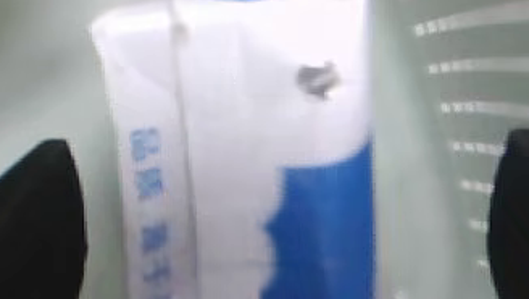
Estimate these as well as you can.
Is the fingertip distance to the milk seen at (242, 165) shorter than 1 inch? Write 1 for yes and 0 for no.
1

